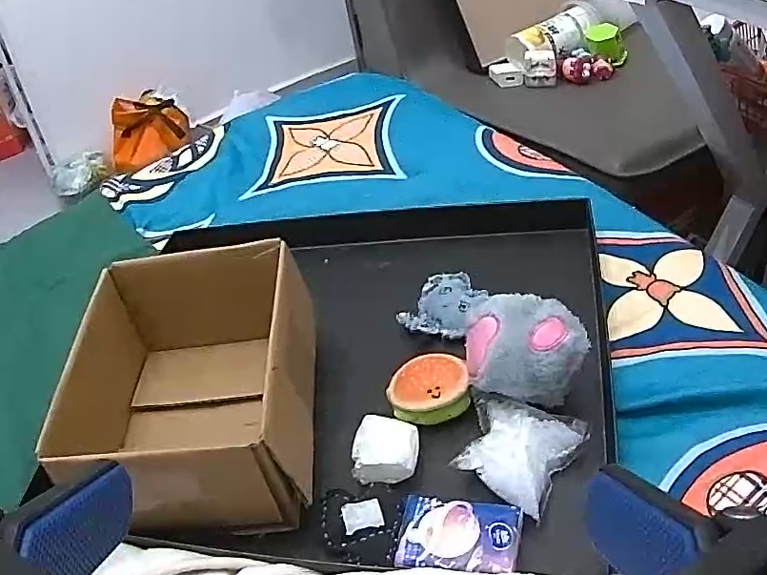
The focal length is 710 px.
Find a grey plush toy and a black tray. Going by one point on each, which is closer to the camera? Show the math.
Grey plush toy: at (445, 297), depth ≈ 55.9 cm
Black tray: at (366, 267), depth ≈ 63.8 cm
Depths: 55.9 < 63.8
Closer: grey plush toy
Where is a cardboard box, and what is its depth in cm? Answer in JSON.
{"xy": [186, 383], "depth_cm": 56.1}
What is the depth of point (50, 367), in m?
0.634
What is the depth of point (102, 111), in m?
1.726
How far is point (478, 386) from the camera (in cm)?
46.0
